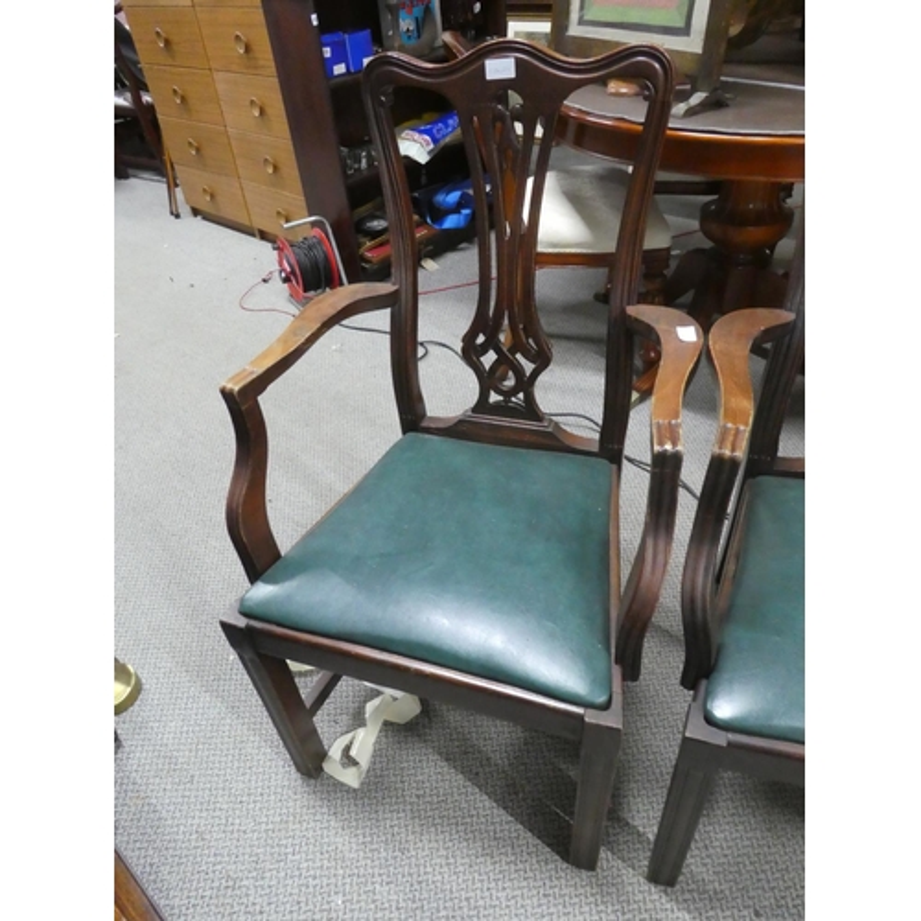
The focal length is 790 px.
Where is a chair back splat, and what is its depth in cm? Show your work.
Position in the image: (516, 227)
Edges: (512, 43), (512, 441)
Span in pixels = 441 - 43 = 398 px
True span ≈ 56.3 cm
Depth = focal length * true span / span in pixels = 790 * 56.3 / 398 = 111.8 cm
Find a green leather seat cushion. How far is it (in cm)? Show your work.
Position in the image: (465, 566)
Edges: (277, 562), (608, 577)
Span in pixels = sqrt((608 - 277)^2 + (577 - 562)^2) = 331 px
True span ≈ 41.8 cm
Depth = focal length * true span / span in pixels = 790 * 41.8 / 331 = 99.8 cm
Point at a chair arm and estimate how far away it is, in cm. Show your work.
Position in the image: (722, 477)
Edges: (689, 687), (752, 308)
Span in pixels = sqrt((752 - 689)^2 + (687 - 308)^2) = 384 px
True span ≈ 42.1 cm
Depth = focal length * true span / span in pixels = 790 * 42.1 / 384 = 86.6 cm
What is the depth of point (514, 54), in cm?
100.6
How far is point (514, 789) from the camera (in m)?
1.236
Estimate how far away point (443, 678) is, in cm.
92.7
